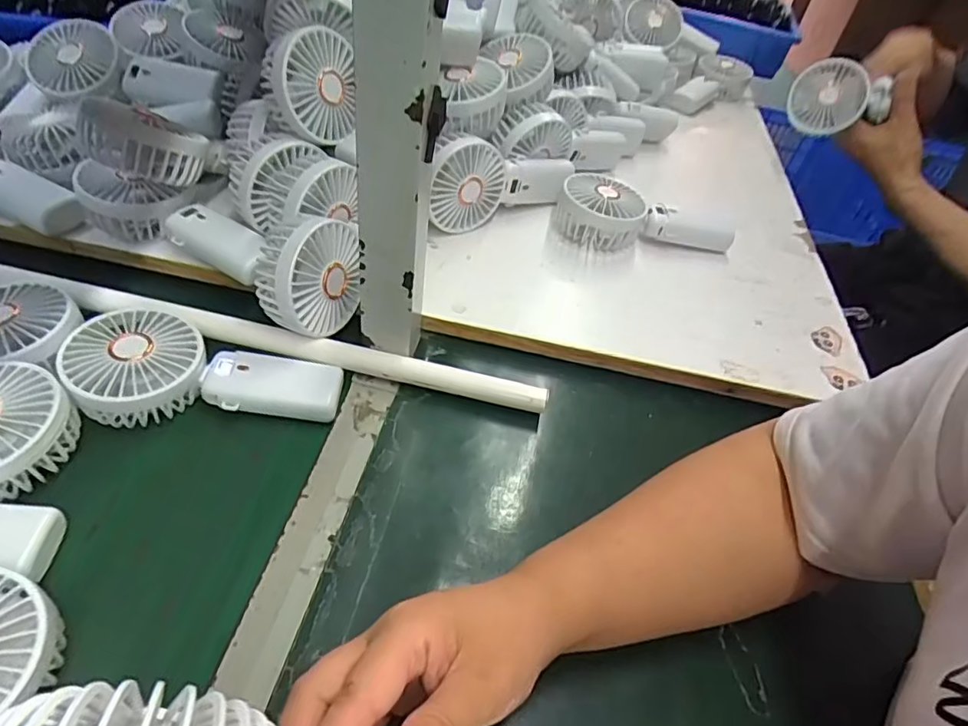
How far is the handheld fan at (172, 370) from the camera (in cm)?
41.9
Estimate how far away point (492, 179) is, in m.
0.552
